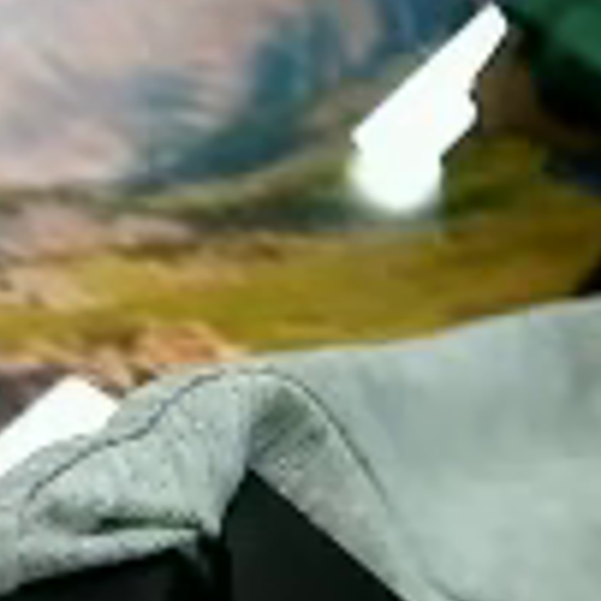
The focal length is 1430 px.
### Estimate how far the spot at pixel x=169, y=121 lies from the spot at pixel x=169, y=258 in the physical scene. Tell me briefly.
It's about 110 millimeters.

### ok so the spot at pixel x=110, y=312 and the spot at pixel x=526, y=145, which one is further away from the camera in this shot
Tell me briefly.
The spot at pixel x=526, y=145, it's more distant.

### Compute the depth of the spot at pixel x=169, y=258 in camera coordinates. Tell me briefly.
Looks like 839 millimeters.

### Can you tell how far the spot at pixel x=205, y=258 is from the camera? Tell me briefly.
Somewhere near 845 millimeters.

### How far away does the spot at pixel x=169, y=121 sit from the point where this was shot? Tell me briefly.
The depth is 902 millimeters.

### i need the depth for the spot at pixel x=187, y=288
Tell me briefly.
The spot at pixel x=187, y=288 sits about 830 millimeters away.

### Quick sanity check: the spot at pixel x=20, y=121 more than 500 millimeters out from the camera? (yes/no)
yes

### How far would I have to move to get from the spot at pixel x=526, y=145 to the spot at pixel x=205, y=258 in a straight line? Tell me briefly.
That's roughly 243 millimeters.

